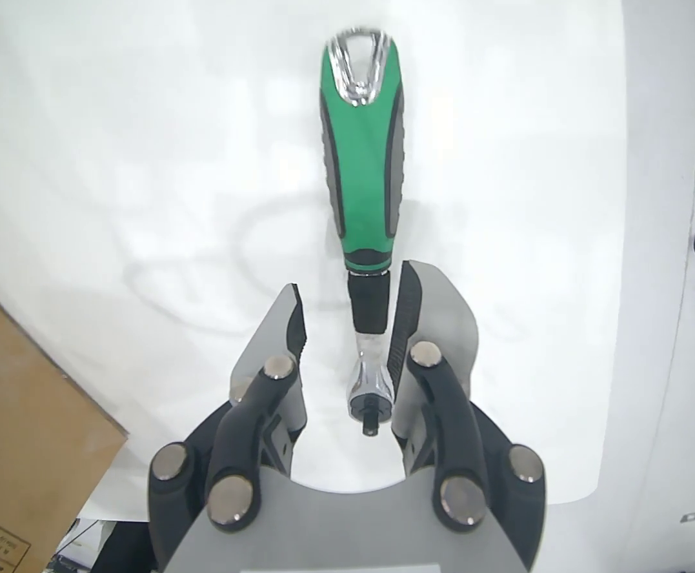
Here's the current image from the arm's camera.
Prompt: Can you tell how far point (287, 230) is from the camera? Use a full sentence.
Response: Along the camera's viewing axis, point (287, 230) is 152 millimeters out.

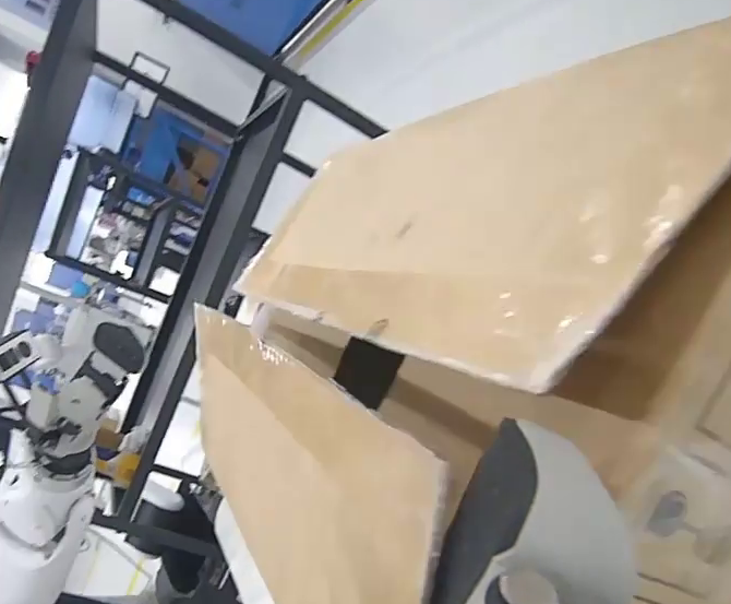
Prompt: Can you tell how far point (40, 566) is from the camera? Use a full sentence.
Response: Along the camera's viewing axis, point (40, 566) is 489 millimeters out.

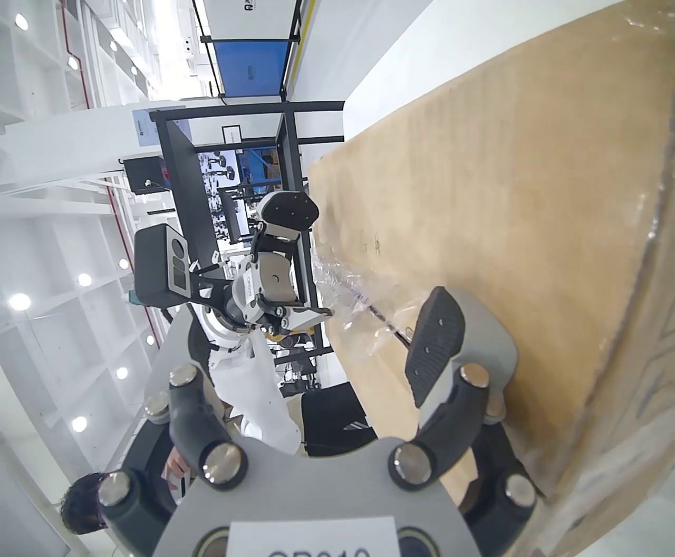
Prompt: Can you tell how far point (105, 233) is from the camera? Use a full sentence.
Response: Along the camera's viewing axis, point (105, 233) is 4245 millimeters out.

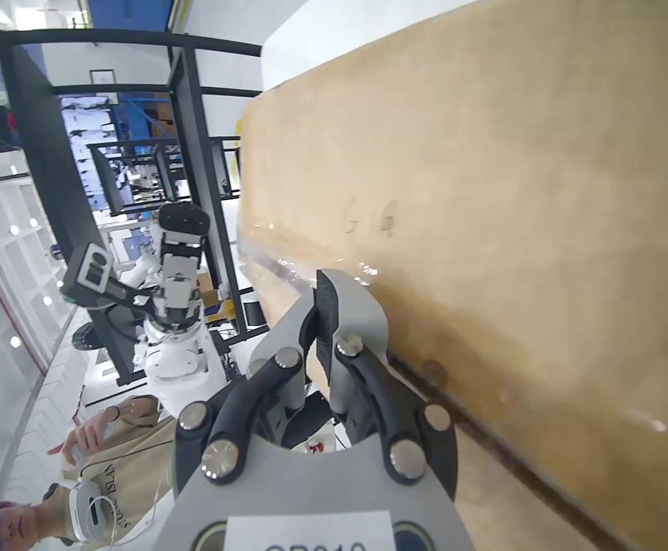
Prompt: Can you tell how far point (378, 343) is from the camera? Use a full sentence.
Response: Along the camera's viewing axis, point (378, 343) is 90 millimeters out.

